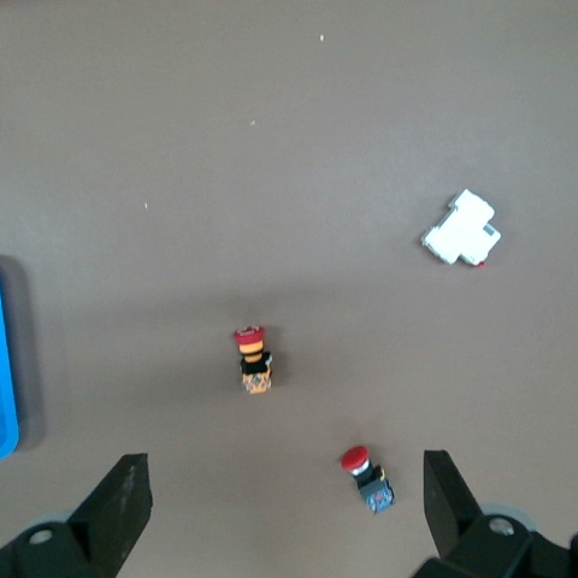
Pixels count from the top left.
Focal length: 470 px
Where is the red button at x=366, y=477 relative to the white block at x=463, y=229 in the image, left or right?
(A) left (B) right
(A)
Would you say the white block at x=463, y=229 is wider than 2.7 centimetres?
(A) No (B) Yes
(B)
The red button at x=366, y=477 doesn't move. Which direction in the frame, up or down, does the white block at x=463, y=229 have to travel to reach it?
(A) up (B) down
(B)
